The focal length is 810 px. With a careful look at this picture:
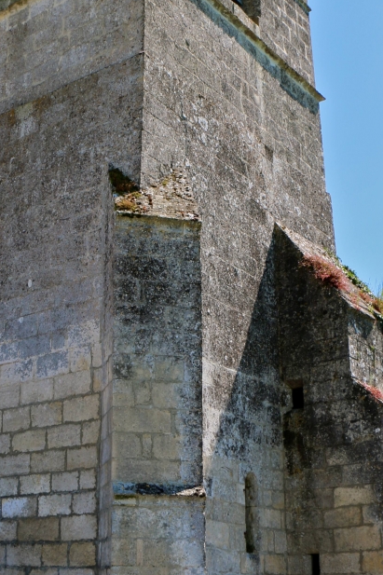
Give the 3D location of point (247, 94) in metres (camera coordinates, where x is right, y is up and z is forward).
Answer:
(0.67, 2.30, 9.56)

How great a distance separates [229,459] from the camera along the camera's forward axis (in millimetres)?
7512

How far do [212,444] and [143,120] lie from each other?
3.06m

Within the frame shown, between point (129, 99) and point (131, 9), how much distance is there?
3.72ft

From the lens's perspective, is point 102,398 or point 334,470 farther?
point 334,470

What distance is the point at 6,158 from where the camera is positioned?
8600mm

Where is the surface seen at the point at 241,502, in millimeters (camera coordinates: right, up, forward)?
(468, -2006, 7603)

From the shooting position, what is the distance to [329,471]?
800 centimetres

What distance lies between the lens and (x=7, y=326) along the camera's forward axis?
7869 mm

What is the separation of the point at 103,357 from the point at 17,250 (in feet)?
6.45

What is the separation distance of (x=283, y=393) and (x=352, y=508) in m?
1.36

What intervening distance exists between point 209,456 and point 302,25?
6.97 m

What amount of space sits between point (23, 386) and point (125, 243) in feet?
6.82

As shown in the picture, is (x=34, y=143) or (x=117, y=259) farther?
(x=34, y=143)

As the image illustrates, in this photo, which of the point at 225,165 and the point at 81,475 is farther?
the point at 225,165

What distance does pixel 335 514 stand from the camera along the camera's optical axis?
7878 mm

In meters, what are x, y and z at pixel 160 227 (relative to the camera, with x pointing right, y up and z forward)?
(-0.24, 0.47, 6.35)

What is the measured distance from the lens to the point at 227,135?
882 centimetres

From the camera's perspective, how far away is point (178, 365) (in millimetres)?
6049

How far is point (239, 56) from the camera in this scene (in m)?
9.64

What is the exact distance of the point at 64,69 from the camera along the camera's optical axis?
335 inches
